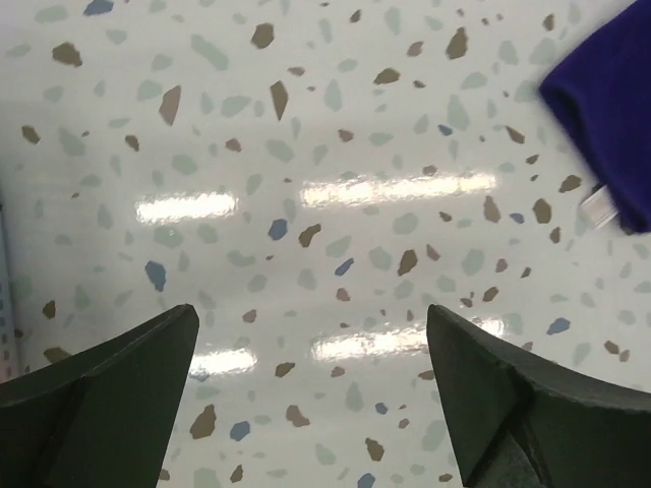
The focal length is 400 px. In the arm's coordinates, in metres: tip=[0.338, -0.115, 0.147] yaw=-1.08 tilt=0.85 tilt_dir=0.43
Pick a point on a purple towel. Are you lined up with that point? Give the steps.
Purple towel: pixel (597, 92)
Where the gripper would land, going straight down: (304, 283)
Offset right in the image: about 0.218 m
Offset up in the image: about 0.142 m
Image right, in the arm's axes = (cos(yaw), sin(yaw)) = (cos(-1.08), sin(-1.08)) = (0.471, -0.882)
Image up, in the arm's axes = (-sin(yaw), cos(yaw)) = (0.882, 0.471)
Move = offset right * image right + offset up * image up = 0.218 * (0.471, -0.882) + 0.142 * (0.882, 0.471) = (0.228, -0.125) m
Target = tip + move = (0.338, -0.115) + (0.228, -0.125) = (0.566, -0.240) m
Distance to move = sqrt(0.228^2 + (-0.125)^2) = 0.260 m
Lined up (within 0.02 m)? 0.260 >= 0.02, so no
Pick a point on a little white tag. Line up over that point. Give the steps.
Little white tag: pixel (597, 207)
Where the gripper would land, going straight down: (304, 283)
Offset right in the image: about 0.224 m
Offset up in the image: about 0.056 m
Image right, in the arm's axes = (cos(yaw), sin(yaw)) = (cos(-1.08), sin(-1.08)) = (0.471, -0.882)
Image up, in the arm's axes = (-sin(yaw), cos(yaw)) = (0.882, 0.471)
Move = offset right * image right + offset up * image up = 0.224 * (0.471, -0.882) + 0.056 * (0.882, 0.471) = (0.155, -0.171) m
Target = tip + move = (0.338, -0.115) + (0.155, -0.171) = (0.493, -0.286) m
Distance to move = sqrt(0.155^2 + (-0.171)^2) = 0.231 m
Lined up before moving (within 0.02 m)? 0.231 >= 0.02, so no
